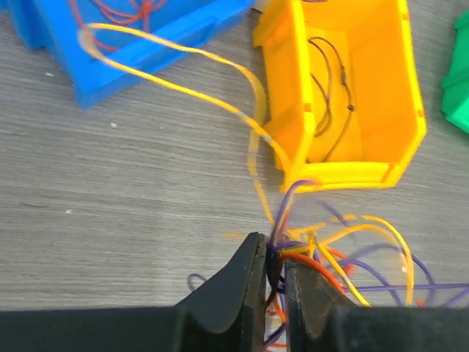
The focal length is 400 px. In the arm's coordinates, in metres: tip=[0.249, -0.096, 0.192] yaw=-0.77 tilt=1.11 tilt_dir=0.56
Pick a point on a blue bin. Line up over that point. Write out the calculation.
Blue bin: pixel (217, 9)
Spot straight below the gripper: (177, 265)
Gap right in the image: about 0.009 m
Gap up in the image: about 0.187 m
Image right, in the arm's axes = (cos(yaw), sin(yaw)) = (cos(-0.77), sin(-0.77)) = (0.718, -0.696)
Image up, in the arm's axes = (-sin(yaw), cos(yaw)) = (0.696, 0.718)
Move = gap right * image right + gap up * image up = 0.009 * (0.718, -0.696) + 0.187 * (0.696, 0.718) = (0.137, 0.128) m
Target = tip + move = (0.249, -0.096) + (0.137, 0.128) = (0.386, 0.032) m
Distance to move = sqrt(0.137^2 + 0.128^2) = 0.187 m
Lined up to begin with (within 0.02 m)? 0.187 >= 0.02, so no
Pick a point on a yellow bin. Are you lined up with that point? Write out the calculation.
Yellow bin: pixel (348, 129)
Spot straight below the gripper: (177, 265)
Gap right in the image: about 0.163 m
Gap up in the image: about 0.138 m
Image right, in the arm's axes = (cos(yaw), sin(yaw)) = (cos(-0.77), sin(-0.77)) = (0.718, -0.696)
Image up, in the arm's axes = (-sin(yaw), cos(yaw)) = (0.696, 0.718)
Move = gap right * image right + gap up * image up = 0.163 * (0.718, -0.696) + 0.138 * (0.696, 0.718) = (0.213, -0.014) m
Target = tip + move = (0.249, -0.096) + (0.213, -0.014) = (0.462, -0.110) m
Distance to move = sqrt(0.213^2 + (-0.014)^2) = 0.213 m
Lined up (within 0.02 m)? 0.213 >= 0.02, so no
